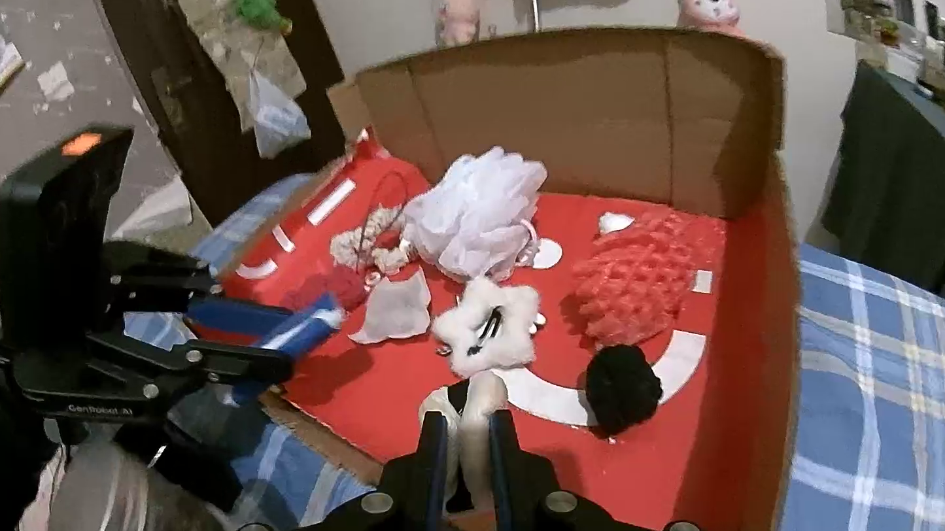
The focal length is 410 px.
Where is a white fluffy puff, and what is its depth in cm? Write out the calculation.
Pixel: (458, 326)
Endpoints: (433, 323), (529, 331)
Apparent size = sqrt((529 - 433)^2 + (331 - 323)^2) = 96 px
Physical size ≈ 5.7 cm
Distance = focal length * physical size / apparent size = 410 * 5.7 / 96 = 24.3 cm
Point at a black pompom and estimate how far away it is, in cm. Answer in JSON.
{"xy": [622, 386], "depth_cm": 16.2}
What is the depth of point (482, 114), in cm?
30.2
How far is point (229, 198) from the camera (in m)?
1.20
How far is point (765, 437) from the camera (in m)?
0.10
